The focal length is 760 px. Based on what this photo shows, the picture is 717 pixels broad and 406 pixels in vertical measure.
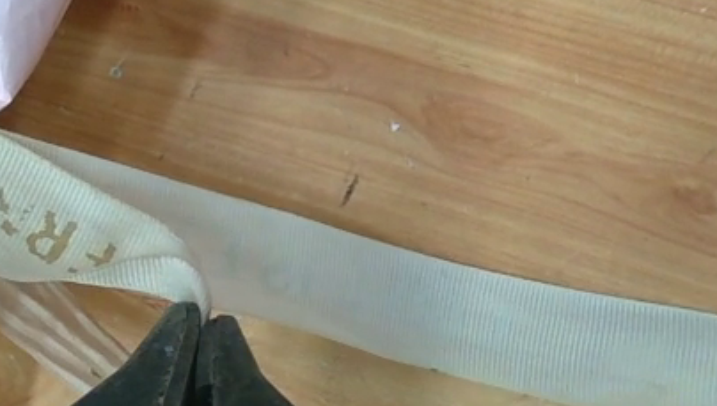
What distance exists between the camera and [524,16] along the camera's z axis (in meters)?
0.17

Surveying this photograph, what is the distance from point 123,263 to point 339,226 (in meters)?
0.06

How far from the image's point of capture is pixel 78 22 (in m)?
0.18

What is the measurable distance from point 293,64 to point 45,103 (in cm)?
6.4

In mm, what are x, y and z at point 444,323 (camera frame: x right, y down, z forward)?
(18, 27, 174)

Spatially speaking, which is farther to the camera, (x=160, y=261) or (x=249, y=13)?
(x=249, y=13)

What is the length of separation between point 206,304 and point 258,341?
0.04 meters

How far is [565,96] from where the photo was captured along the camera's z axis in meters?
0.17

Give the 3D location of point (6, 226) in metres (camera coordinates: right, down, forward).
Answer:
(-0.065, 0.004, 0.132)

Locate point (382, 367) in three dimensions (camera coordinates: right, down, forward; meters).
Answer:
(0.005, 0.038, 0.175)

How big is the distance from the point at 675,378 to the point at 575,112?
0.195ft

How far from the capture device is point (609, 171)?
17.2 cm

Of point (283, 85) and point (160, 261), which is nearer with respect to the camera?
point (160, 261)

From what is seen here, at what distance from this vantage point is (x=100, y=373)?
177 mm

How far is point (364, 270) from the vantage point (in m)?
0.17

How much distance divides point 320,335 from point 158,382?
0.261 ft

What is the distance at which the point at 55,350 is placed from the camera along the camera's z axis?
180 millimetres

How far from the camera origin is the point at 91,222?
136mm

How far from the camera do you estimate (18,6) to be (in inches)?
5.09

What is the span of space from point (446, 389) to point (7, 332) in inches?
4.30

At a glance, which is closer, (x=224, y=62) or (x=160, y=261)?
(x=160, y=261)
